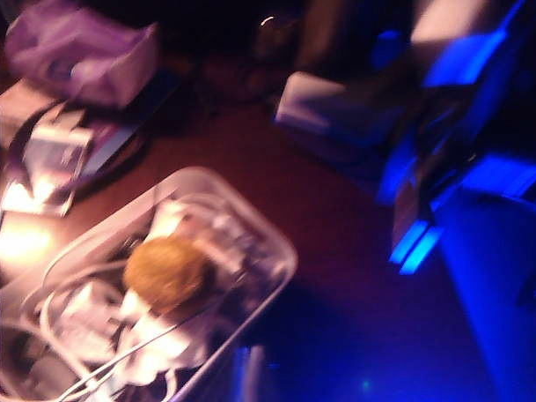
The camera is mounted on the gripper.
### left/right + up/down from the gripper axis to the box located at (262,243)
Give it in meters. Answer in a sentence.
Aligning the claw with the box located at (262,243) in the gripper's own frame takes 0.014 meters to the left and 0.126 meters down.

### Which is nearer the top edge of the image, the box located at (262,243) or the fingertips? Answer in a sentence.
The box located at (262,243) is closer to the top edge than the fingertips.

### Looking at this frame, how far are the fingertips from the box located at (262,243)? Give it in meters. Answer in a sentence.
The gap is 0.248 meters.

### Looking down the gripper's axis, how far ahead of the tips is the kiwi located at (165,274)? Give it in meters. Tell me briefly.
0.168 meters ahead.

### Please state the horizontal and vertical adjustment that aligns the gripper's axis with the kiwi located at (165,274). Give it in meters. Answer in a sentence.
The gripper should go 0.084 meters to the left and 0.121 meters down.

